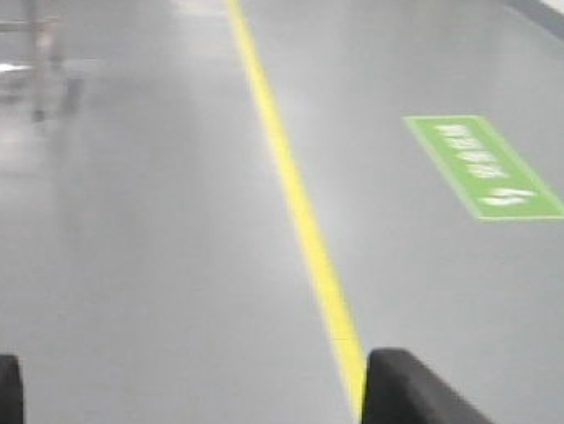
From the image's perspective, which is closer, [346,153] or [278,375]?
[278,375]

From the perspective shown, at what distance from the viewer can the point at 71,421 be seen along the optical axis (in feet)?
4.989

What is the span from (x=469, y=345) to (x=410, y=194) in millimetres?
694

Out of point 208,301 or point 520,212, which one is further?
point 520,212

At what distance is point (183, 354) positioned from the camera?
171.9 cm

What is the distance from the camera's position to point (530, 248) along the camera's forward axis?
7.239ft

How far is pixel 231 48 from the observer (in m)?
3.560

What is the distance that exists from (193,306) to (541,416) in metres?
0.758

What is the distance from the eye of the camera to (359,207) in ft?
7.671

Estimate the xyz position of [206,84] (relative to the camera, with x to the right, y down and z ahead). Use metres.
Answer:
(-0.293, -0.497, 3.143)

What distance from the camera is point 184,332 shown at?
1782mm

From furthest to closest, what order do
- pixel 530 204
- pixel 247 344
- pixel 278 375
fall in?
pixel 530 204 → pixel 247 344 → pixel 278 375

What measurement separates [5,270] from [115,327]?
36.9 centimetres

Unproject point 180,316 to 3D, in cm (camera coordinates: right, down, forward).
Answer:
(-23.1, 23.8, 183.5)

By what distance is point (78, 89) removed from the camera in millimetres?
3023

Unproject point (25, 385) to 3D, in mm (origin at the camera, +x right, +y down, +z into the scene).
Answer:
(-514, 350, 1597)

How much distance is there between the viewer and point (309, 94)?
3107 mm

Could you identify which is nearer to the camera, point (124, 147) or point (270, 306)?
point (270, 306)

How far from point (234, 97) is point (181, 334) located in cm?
143.9

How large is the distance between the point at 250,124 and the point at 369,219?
0.726 m

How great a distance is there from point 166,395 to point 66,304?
38.6cm

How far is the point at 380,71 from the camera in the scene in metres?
3.379

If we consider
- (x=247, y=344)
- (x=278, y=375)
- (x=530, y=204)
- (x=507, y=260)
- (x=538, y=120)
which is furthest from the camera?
(x=538, y=120)
